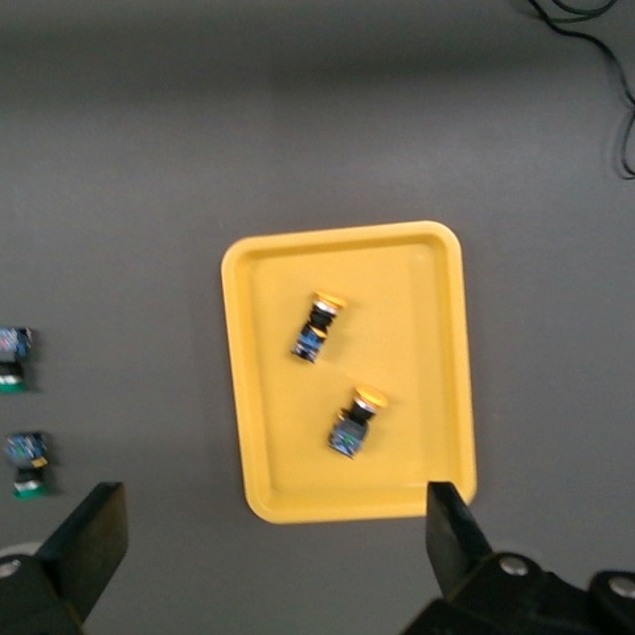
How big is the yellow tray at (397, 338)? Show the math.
True size ≈ 33.4 cm
Opposite edges: (338, 229), (365, 517)
Size in the image = √((365 − 338)² + (517 − 229)²) = 289 px
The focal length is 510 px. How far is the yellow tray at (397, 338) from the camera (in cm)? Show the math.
Distance from the camera = focal length × true size / size in the image = 510 × 33.4 / 289 = 58.9 cm
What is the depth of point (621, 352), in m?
0.582
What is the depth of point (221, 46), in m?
0.583
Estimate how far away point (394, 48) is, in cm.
56.7
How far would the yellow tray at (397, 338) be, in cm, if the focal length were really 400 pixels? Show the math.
Distance from the camera = focal length × true size / size in the image = 400 × 33.4 / 289 = 46.2 cm
